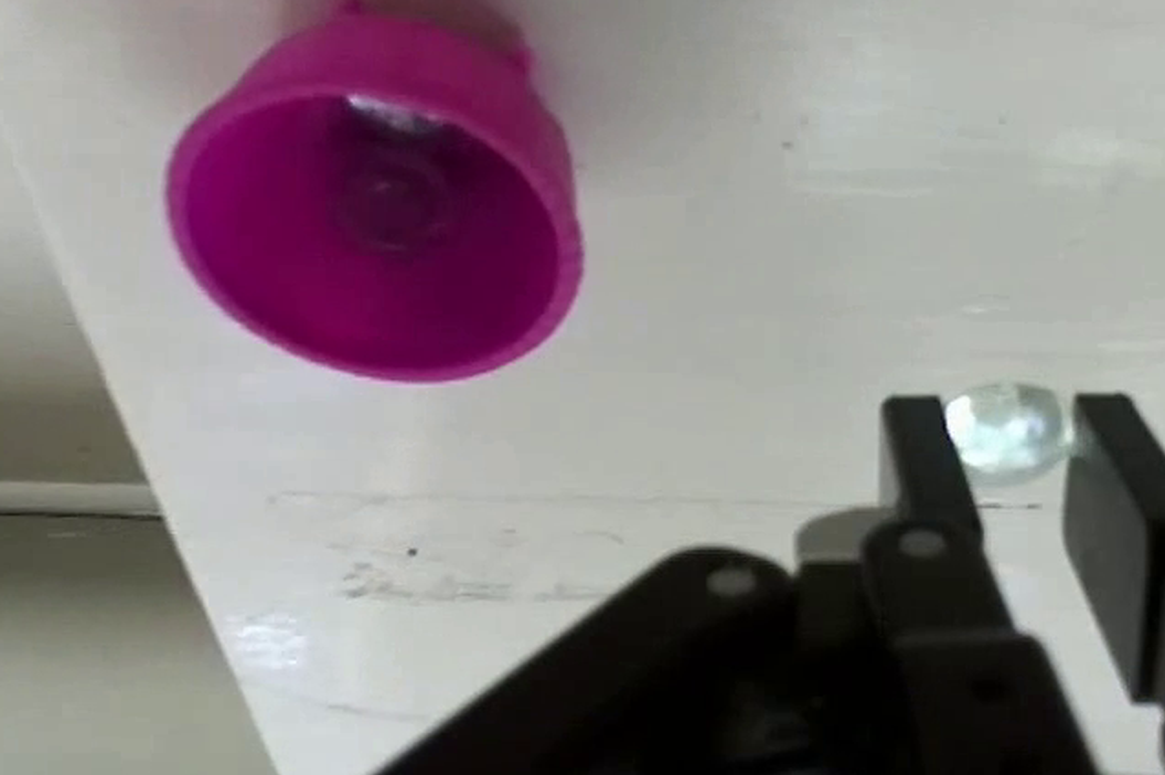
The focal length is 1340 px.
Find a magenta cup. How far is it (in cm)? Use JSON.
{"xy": [381, 289], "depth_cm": 22.4}
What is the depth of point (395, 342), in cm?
22.0
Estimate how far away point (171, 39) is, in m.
0.21
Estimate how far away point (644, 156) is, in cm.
23.0
